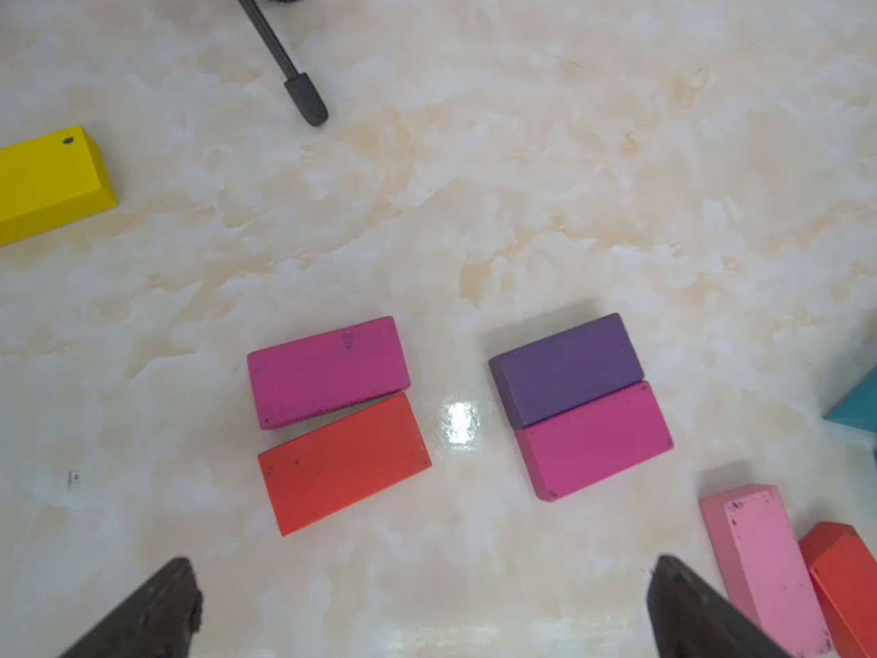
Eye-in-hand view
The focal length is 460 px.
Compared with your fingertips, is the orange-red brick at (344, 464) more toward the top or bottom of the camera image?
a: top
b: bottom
a
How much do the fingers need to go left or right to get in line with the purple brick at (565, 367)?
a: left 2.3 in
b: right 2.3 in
b
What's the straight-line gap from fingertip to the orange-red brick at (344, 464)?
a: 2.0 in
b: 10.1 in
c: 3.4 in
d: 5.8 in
c
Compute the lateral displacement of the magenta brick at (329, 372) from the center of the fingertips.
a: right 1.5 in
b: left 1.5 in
b
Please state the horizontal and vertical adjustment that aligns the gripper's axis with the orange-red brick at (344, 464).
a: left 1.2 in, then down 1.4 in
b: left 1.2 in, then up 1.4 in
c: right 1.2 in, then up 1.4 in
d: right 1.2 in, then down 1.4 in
a
